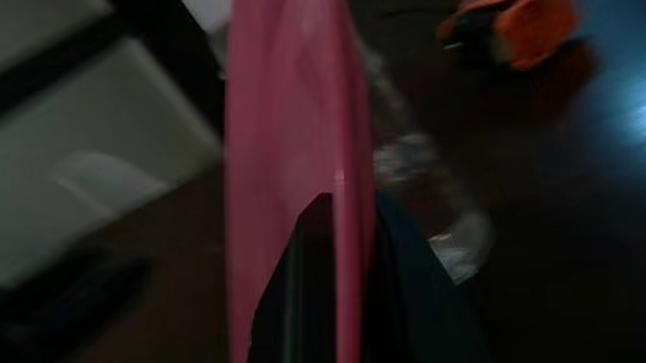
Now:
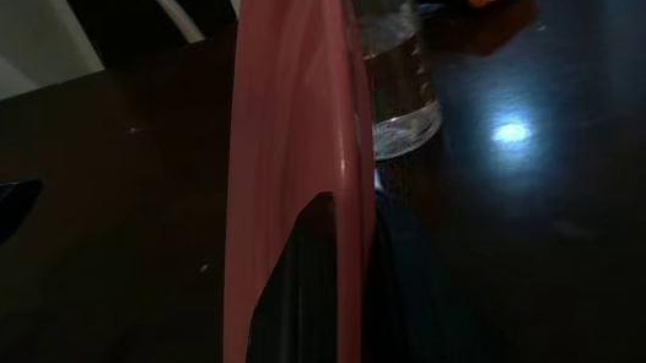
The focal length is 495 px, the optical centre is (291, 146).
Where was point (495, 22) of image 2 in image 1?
[549, 86]
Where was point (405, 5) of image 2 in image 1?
[399, 145]
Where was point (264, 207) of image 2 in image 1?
out of view
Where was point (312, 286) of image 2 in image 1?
on the gripper
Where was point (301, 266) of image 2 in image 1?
on the gripper
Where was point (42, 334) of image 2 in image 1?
out of view
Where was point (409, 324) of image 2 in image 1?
on the gripper
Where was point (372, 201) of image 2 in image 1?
on the gripper
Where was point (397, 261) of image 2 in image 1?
on the gripper
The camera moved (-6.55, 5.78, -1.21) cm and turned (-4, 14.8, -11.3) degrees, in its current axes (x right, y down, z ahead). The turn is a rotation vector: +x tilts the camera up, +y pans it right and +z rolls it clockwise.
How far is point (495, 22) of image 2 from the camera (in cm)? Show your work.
Same point in image 1: (549, 86)
Lens distortion: small
Without the rotation = (549, 86) rotated by (4, -14.8, 11.3) degrees = (414, 94)
Shift in x = 414 - 495 = -81 px
Pixels from centre = 414 - 291 = 123 px
Depth = (focal length * move right - pixels from centre * move ahead) / shift = (495 * (-6.55) - 123 * (-1.21)) / (-81) = (-3242.25 - (-148.83)) / (-81) = -3093.42 / (-81) = 38.2 cm
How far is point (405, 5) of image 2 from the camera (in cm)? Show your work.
Same point in image 1: (399, 145)
Lens distortion: small
Without the rotation = (399, 145) rotated by (4, -14.8, 11.3) degrees = (272, 119)
Shift in x = 272 - 405 = -133 px
Pixels from centre = 272 - 291 = -19 px
Depth = (focal length * move right - pixels from centre * move ahead) / shift = (495 * (-6.55) - (-19) * (-1.21)) / (-133) = (-3242.25 - 22.99) / (-133) = -3265.24 / (-133) = 24.6 cm
